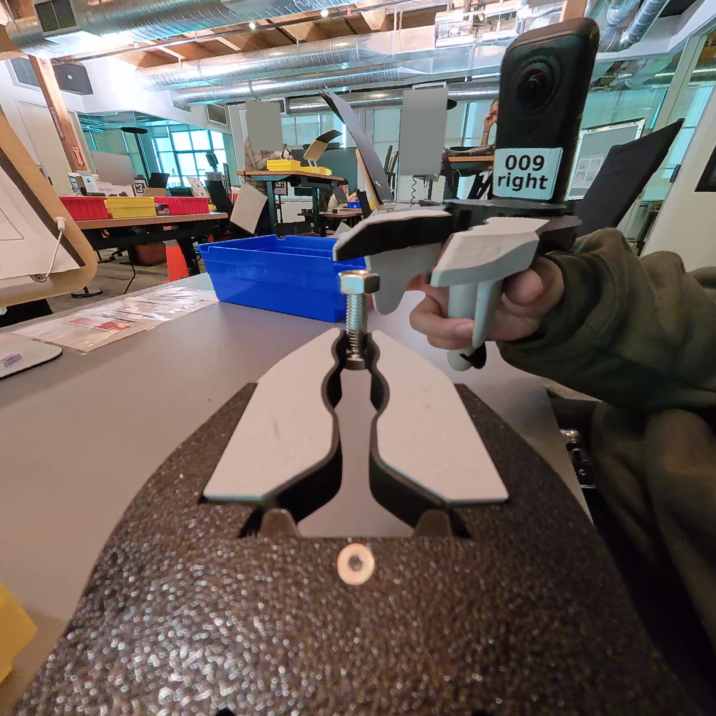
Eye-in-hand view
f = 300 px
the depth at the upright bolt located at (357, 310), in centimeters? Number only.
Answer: 12.5
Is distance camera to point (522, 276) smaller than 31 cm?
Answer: Yes.
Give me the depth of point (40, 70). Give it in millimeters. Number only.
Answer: 4599
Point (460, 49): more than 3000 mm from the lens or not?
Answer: Yes.
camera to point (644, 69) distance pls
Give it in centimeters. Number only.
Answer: 410.8
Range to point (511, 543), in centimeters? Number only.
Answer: 5.6
